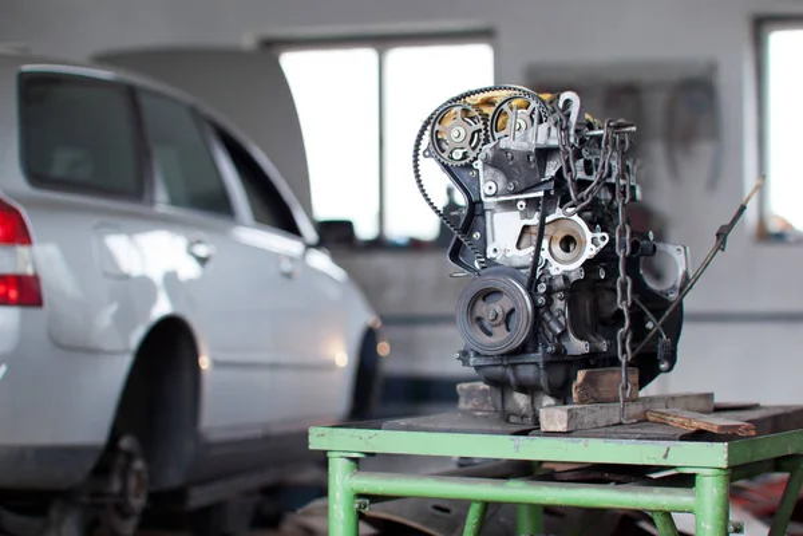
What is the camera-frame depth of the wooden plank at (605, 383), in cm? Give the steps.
Opposite edges: (571, 388), (638, 383)
True size parallel to the image plane ≈ 13.9 cm
Size in pixels = √((638 − 571)² + (388 − 383)²) = 67 px
Focal length ≈ 1220 px
Depth = focal length × true size ÷ size in pixels = 1220 × 13.9 ÷ 67 = 253.1 cm
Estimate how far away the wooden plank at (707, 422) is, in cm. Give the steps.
Opposite edges: (646, 413), (756, 432)
True size parallel to the image plane ≈ 21.1 cm
Size in pixels = √((756 − 646)² + (432 − 413)²) = 112 px
Depth = focal length × true size ÷ size in pixels = 1220 × 21.1 ÷ 112 = 229.8 cm
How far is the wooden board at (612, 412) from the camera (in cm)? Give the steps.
Opposite edges: (540, 421), (714, 402)
True size parallel to the image plane ≈ 34.3 cm
Size in pixels = √((714 − 540)² + (421 − 402)²) = 175 px
Depth = focal length × true size ÷ size in pixels = 1220 × 34.3 ÷ 175 = 239.1 cm
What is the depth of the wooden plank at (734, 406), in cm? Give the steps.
Opposite edges: (713, 406), (760, 406)
True size parallel to the image plane ≈ 11.8 cm
Size in pixels = 760 − 713 = 47 px
Depth = focal length × true size ÷ size in pixels = 1220 × 11.8 ÷ 47 = 306.3 cm
